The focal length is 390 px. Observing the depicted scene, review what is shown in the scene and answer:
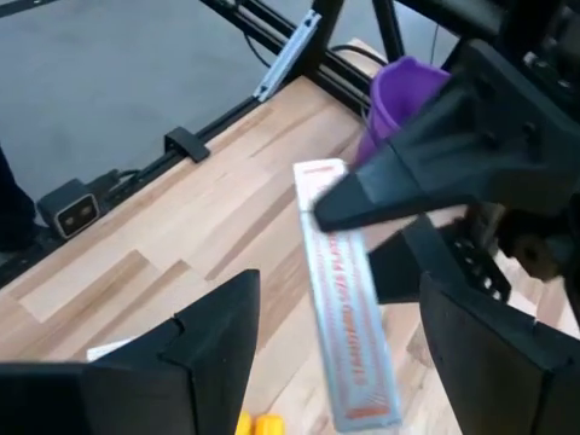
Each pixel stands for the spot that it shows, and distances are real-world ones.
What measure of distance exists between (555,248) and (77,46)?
78.21 inches

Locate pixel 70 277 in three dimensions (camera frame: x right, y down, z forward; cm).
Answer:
(-22.4, 6.1, 41.0)

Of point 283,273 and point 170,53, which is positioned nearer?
point 283,273

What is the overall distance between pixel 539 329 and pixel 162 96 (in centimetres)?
177.7

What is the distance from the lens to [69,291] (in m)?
0.402

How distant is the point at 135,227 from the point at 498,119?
0.411 m

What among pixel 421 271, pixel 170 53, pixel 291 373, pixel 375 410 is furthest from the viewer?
pixel 170 53

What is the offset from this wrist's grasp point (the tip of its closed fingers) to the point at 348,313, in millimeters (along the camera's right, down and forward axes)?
(4, 12, 17)

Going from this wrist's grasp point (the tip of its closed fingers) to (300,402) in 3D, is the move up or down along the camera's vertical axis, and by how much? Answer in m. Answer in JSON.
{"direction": "down", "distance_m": 0.169}

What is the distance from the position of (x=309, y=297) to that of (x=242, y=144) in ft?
0.773

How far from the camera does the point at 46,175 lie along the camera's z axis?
1.357 metres

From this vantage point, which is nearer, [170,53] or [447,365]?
[447,365]

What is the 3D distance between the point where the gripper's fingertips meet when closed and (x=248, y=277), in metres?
0.027

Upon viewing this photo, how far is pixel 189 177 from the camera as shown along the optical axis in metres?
0.506

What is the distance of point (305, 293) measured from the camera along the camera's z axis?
1.514 ft

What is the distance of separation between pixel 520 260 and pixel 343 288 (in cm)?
10.0

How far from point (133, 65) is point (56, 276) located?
1.554m

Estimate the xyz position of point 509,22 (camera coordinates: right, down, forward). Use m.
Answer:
(0.072, -0.064, 0.125)

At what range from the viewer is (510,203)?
4.99 inches

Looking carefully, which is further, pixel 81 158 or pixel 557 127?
pixel 81 158

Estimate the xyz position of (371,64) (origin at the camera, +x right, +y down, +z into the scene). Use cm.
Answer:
(14.9, -27.7, 70.8)

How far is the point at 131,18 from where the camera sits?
73.65 inches

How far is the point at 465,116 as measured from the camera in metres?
0.134

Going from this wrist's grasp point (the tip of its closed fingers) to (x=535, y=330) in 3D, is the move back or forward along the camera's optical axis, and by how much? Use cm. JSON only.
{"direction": "back", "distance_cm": 4.0}

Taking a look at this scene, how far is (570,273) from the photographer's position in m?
0.164

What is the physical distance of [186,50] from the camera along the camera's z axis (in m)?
1.850

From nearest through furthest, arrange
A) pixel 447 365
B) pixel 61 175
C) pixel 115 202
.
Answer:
pixel 447 365
pixel 115 202
pixel 61 175
